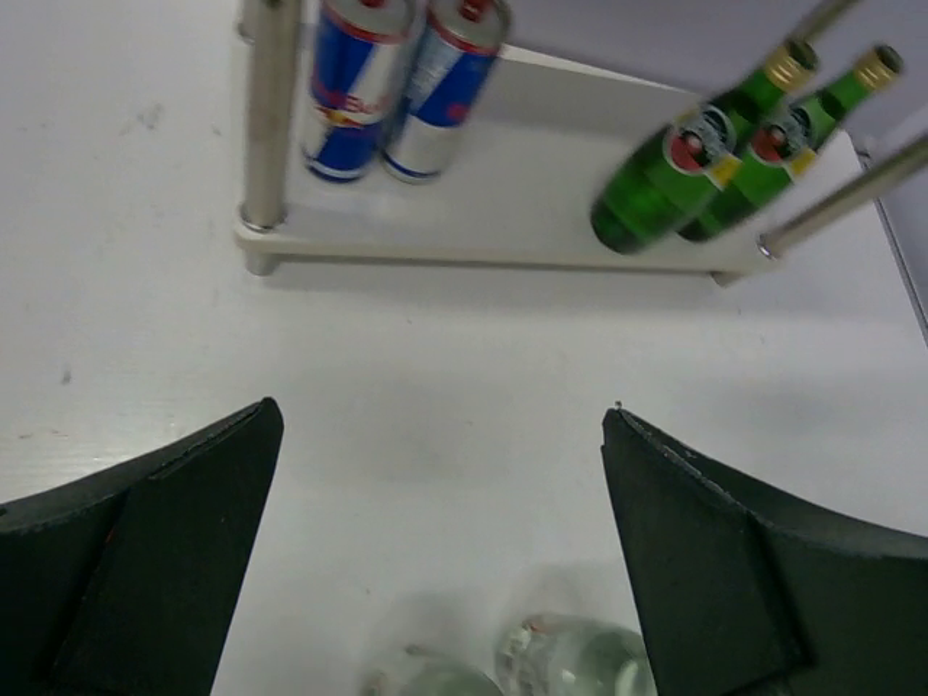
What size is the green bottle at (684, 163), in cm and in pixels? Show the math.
Real span: about 18.4 cm
Edges: (605, 243), (804, 44)
Span in pixels = sqrt((804 - 605)^2 + (243 - 44)^2) = 281 px
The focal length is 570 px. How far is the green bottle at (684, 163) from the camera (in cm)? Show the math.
Depth = focal length * real span / span in pixels = 570 * 18.4 / 281 = 37.3 cm
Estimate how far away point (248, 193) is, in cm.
34.3
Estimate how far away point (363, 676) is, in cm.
36.3
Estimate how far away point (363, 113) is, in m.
0.34
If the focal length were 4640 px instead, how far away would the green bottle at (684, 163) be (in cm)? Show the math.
Depth = focal length * real span / span in pixels = 4640 * 18.4 / 281 = 303.8 cm
